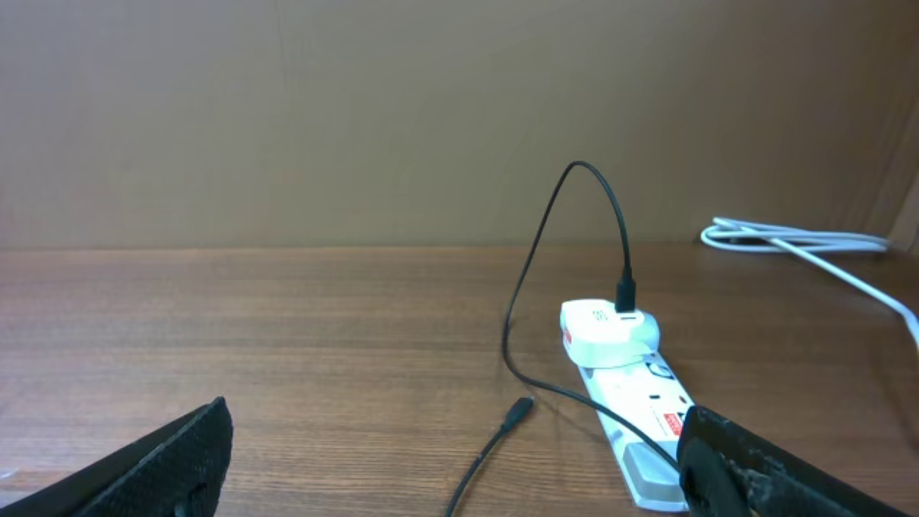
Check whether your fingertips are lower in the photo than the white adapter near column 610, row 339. Yes
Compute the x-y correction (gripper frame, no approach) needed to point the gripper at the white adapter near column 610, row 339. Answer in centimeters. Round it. Right by 11 cm; down by 12 cm
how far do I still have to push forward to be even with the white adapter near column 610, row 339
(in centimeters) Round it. 21 cm
